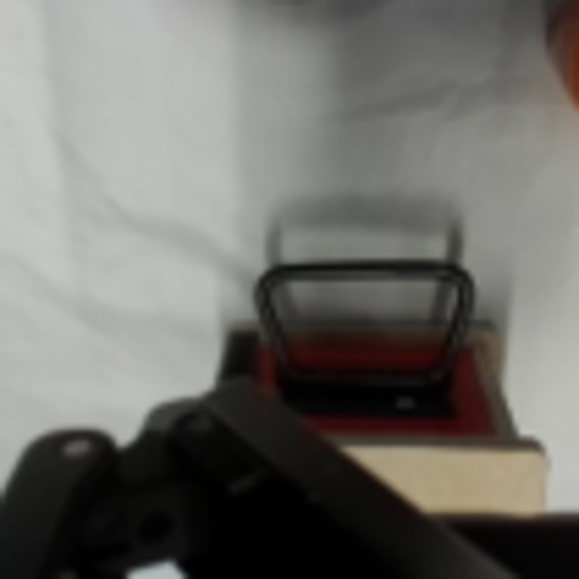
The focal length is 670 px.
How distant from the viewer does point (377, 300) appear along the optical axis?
37.7cm

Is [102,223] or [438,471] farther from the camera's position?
[102,223]

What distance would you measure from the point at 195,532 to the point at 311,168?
262mm

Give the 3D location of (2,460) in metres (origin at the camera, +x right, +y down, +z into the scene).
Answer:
(-0.190, 0.113, 0.453)

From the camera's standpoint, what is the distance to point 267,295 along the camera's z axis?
32.2 centimetres

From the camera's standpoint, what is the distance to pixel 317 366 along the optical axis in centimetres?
34.2

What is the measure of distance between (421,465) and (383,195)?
5.54 inches

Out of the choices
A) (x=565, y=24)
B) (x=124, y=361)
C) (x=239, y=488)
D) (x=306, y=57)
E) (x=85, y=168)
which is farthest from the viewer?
(x=124, y=361)

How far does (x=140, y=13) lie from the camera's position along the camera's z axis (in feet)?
1.07

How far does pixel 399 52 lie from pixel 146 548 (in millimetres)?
276

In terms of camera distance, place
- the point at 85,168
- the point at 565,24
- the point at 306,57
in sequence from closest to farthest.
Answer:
the point at 565,24 → the point at 306,57 → the point at 85,168

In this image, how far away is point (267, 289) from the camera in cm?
32.0

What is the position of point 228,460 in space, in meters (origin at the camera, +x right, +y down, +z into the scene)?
(-0.009, 0.025, 0.101)

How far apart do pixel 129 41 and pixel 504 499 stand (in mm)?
279

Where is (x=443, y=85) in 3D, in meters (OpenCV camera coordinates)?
(0.077, -0.102, 0.325)

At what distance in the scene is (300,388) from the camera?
328 mm

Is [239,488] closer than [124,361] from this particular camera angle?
Yes

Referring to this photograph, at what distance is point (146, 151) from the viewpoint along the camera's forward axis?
13.93 inches

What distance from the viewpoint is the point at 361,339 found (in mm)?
380

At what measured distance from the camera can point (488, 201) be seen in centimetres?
34.6

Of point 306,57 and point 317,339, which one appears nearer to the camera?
point 306,57

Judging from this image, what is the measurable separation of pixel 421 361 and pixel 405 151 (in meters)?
0.11

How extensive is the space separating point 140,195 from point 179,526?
0.28 meters
